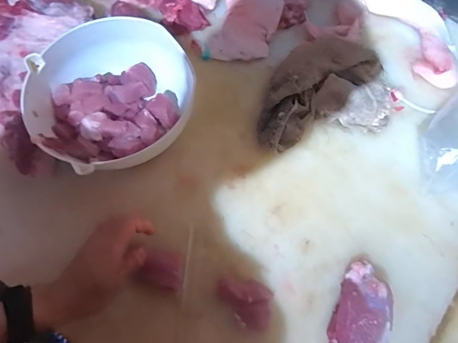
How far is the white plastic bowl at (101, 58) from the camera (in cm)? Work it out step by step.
Opposite edges: (19, 98), (193, 97)
Real size ≈ 25.7 cm
Size in pixels = √((193 - 19)² + (98 - 97)²) = 174 px
Focal length ≈ 360 px
Distance from the camera = focal length × real size / size in pixels = 360 × 25.7 / 174 = 53.2 cm
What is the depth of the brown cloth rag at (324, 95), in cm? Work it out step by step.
Opposite edges: (261, 146), (367, 47)
Real size ≈ 22.8 cm
Size in pixels = √((367 - 261)² + (146 - 47)²) = 145 px
Distance from the camera = focal length × real size / size in pixels = 360 × 22.8 / 145 = 56.6 cm
